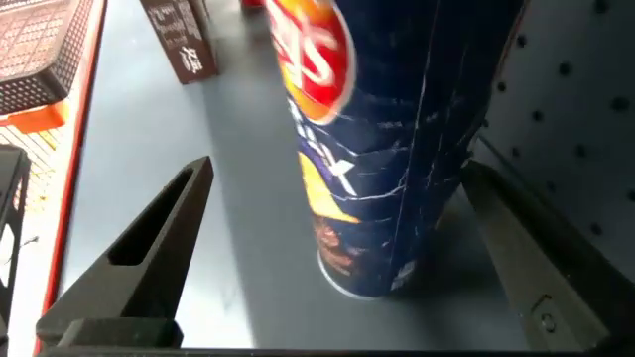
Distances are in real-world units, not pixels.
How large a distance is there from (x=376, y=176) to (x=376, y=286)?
0.345 feet

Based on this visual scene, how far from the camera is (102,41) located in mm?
476

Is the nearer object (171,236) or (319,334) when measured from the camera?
(171,236)

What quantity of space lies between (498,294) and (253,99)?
0.281 m

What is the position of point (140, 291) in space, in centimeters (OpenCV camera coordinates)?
(-3.9, 2.5, 7.1)

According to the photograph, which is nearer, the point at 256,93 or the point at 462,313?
the point at 462,313

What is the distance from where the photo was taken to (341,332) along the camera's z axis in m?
0.202

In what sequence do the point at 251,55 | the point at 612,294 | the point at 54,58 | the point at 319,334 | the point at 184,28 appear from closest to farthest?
the point at 612,294 < the point at 319,334 < the point at 184,28 < the point at 251,55 < the point at 54,58

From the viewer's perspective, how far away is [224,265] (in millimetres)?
231

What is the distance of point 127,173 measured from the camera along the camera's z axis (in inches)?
11.79

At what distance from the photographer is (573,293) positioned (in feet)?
0.227

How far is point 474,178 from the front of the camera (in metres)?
0.109

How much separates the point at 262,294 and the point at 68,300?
16.1 cm

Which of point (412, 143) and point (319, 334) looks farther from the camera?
point (319, 334)

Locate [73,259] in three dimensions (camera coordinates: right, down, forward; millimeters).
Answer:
(-186, 64, 245)

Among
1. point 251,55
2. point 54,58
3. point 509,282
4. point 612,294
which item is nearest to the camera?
point 612,294

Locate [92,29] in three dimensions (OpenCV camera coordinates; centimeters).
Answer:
(-33.8, -21.6, 48.4)

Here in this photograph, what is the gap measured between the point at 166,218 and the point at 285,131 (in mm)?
225

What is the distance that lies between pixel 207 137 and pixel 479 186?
269mm

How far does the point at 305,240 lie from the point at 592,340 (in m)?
0.188

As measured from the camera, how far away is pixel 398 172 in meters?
0.098

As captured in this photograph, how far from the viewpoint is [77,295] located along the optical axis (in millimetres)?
68

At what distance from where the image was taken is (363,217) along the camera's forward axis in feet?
0.396
